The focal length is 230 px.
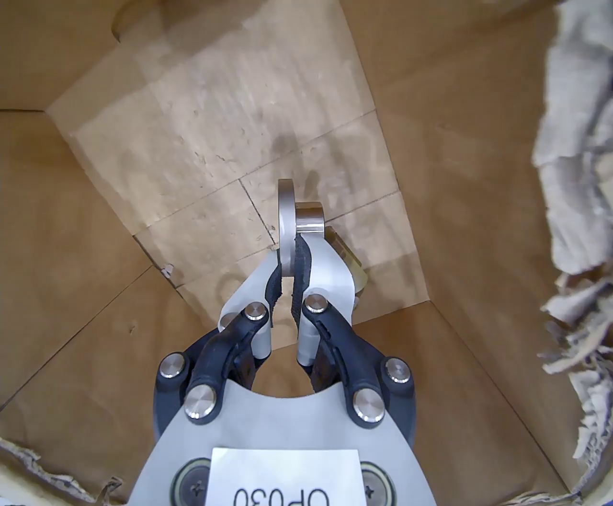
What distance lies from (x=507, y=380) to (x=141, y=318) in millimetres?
242

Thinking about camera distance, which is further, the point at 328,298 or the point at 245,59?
the point at 245,59

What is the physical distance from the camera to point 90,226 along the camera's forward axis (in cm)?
16.7

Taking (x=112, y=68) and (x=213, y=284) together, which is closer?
(x=112, y=68)

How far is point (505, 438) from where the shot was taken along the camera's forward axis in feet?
0.367

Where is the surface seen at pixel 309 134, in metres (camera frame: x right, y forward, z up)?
(0.011, 0.160, 0.077)

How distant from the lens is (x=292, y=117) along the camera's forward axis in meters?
0.155

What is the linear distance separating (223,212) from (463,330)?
0.651 feet

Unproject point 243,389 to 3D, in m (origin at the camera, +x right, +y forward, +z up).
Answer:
(-0.014, 0.064, -0.040)

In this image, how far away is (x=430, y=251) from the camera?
0.160 meters

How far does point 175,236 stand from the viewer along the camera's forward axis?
19.7 cm

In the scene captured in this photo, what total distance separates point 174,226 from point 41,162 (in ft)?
0.307

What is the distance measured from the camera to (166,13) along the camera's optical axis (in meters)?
0.130

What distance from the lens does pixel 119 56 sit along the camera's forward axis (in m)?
0.141

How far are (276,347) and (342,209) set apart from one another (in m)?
0.160

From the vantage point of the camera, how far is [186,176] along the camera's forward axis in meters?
0.175

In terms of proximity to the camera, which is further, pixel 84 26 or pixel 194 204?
pixel 194 204

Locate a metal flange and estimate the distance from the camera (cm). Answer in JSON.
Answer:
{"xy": [287, 214], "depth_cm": 11.3}
